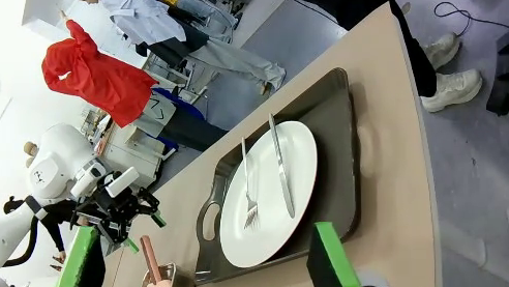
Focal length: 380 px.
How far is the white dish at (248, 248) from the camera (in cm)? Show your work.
Physical span: about 25.3 cm
Edge pixels: (233, 265), (303, 125)
Span in the image = sqrt((303 - 233)^2 + (265 - 125)^2) = 157 px
Distance = focal length * physical span / span in the image = 380 * 25.3 / 157 = 61.2 cm
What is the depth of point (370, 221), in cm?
41.3
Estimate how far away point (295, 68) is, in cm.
271.6
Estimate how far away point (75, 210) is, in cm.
81.0
